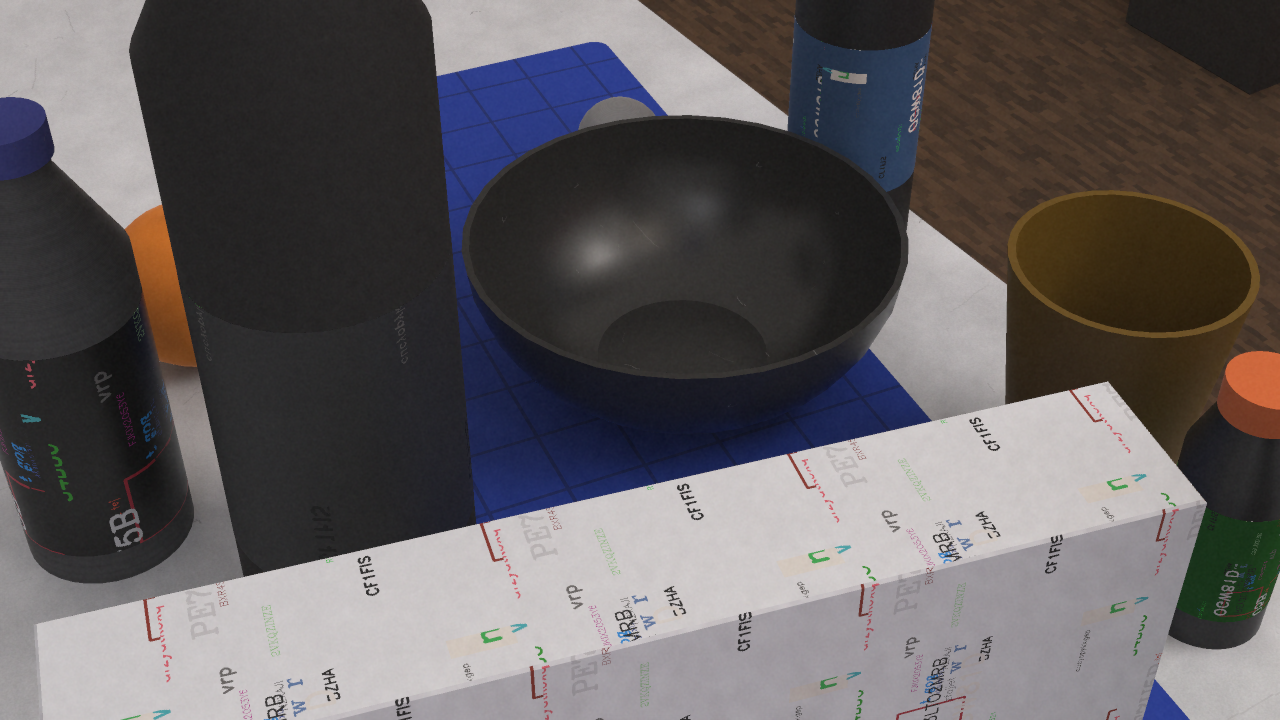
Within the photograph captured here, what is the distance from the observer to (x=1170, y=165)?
229.5 centimetres

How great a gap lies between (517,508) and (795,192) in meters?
0.202

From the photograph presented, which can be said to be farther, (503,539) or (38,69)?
(38,69)

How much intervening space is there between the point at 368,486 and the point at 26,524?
162mm

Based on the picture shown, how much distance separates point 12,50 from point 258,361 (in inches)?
20.39

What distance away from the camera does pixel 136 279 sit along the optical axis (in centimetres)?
60.0

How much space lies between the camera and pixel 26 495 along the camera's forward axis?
0.626 m

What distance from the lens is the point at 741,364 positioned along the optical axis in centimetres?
74.1

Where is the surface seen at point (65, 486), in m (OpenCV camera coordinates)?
(-0.207, 0.046, 0.617)

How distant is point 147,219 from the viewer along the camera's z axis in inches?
28.30

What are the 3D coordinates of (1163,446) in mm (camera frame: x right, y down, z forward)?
(195, 32, 637)

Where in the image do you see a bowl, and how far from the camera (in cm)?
(684, 269), 78.5 cm

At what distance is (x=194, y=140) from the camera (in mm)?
480

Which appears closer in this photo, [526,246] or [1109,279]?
[1109,279]

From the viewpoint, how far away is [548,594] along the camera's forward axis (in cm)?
40.1

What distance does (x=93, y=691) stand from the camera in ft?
1.244

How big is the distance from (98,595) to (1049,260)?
38.6 centimetres

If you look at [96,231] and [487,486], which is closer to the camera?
[96,231]
